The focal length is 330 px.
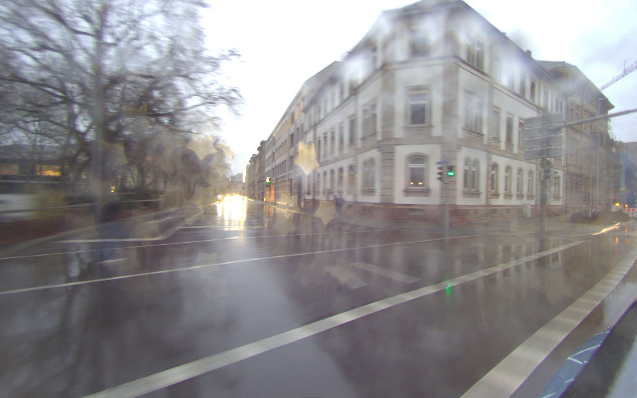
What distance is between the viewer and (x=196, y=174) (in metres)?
56.1

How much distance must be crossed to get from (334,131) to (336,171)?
3.66 metres

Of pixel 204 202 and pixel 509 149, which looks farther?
pixel 204 202

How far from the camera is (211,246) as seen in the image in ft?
30.0

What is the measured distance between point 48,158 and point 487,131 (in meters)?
52.2

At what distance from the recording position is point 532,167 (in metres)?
27.2

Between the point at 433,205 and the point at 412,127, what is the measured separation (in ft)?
15.0

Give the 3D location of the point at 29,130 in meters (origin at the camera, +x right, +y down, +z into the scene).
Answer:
(-32.21, -7.08, 37.30)

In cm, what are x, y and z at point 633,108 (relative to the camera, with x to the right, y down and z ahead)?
(1359, -357, 1402)

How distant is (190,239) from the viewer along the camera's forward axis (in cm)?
1049

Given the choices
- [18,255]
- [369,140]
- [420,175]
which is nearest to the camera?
[18,255]

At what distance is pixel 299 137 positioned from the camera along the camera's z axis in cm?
4618

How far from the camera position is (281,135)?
215 ft

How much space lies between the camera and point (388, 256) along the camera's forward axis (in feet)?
65.1

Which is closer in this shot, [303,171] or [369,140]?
[369,140]

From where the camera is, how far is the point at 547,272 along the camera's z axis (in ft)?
54.7

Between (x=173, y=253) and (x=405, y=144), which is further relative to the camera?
(x=405, y=144)

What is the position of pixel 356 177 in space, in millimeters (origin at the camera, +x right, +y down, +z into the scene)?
(3135, -1297, 24700)

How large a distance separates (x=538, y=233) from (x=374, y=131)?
10675 mm

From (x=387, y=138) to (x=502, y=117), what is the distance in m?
9.73

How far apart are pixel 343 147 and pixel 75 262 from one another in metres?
23.3

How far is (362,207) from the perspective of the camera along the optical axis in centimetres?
2357

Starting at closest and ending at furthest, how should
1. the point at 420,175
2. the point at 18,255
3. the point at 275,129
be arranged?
the point at 18,255 < the point at 420,175 < the point at 275,129
